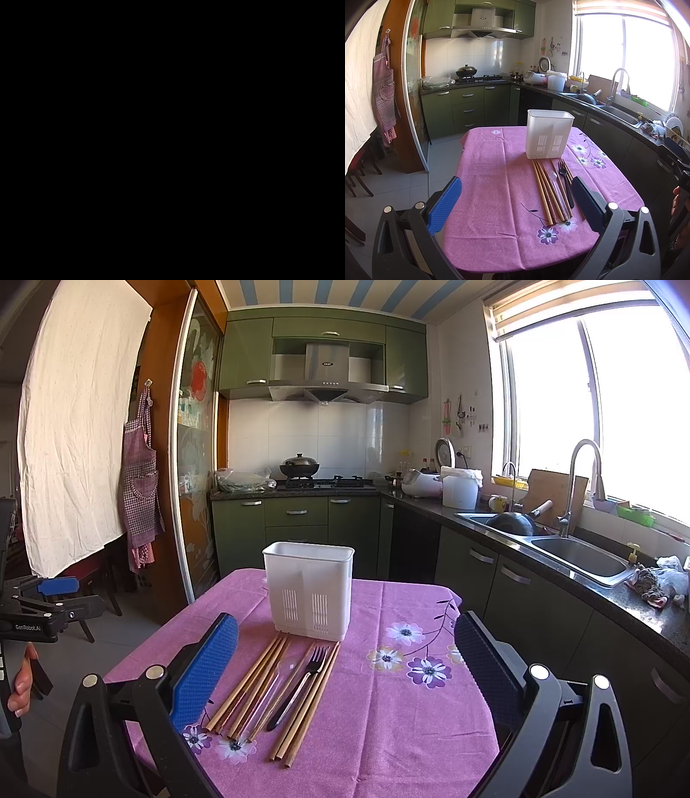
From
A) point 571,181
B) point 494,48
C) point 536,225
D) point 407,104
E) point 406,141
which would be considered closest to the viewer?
point 536,225

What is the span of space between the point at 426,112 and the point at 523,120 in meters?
1.34

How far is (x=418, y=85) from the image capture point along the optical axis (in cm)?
122.2

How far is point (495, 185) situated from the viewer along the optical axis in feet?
1.14

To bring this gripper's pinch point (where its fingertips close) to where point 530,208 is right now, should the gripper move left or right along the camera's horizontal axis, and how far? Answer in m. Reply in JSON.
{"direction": "right", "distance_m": 0.036}

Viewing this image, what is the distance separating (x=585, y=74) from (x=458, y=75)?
1.79 m

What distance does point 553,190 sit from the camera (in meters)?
0.34

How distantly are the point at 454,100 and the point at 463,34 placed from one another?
109.4cm

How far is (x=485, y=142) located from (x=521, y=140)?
0.499ft

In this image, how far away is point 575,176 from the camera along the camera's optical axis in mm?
389

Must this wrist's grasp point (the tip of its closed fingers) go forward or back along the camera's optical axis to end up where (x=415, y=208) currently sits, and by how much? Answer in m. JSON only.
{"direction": "back", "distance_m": 0.071}

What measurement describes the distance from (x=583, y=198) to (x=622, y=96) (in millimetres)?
1481

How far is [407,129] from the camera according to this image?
93.3 cm

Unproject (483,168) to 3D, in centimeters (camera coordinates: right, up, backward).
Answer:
(-10.5, -8.5, -40.6)

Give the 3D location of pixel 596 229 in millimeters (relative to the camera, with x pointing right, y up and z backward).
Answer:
(52, -58, -61)

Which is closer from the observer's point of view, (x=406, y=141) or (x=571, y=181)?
(x=571, y=181)

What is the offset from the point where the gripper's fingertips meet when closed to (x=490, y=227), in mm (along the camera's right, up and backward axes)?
(-56, -154, -110)

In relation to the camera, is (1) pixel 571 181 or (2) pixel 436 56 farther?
(2) pixel 436 56

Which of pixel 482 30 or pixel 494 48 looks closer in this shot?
pixel 482 30

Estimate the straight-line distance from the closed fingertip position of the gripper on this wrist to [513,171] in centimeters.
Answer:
27.7

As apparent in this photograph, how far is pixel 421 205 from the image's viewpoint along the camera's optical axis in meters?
0.06

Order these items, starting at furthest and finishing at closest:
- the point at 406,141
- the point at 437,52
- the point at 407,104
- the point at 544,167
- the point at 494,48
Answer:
the point at 494,48 → the point at 437,52 → the point at 406,141 → the point at 407,104 → the point at 544,167

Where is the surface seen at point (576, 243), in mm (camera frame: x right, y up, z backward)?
(132, -224, -203)

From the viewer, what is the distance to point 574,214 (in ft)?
0.89

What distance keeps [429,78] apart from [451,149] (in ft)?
3.44

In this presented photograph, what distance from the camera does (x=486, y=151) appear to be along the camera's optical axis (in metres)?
0.48

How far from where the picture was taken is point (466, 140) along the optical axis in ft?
1.76
